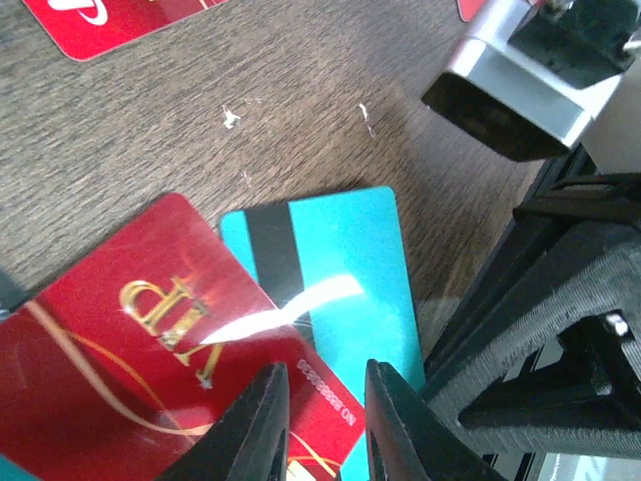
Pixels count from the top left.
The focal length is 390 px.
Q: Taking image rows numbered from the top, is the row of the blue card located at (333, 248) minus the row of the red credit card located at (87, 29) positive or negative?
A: positive
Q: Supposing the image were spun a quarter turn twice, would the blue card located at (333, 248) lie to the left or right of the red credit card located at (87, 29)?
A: left
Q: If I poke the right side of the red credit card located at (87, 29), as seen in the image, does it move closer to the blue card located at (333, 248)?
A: no
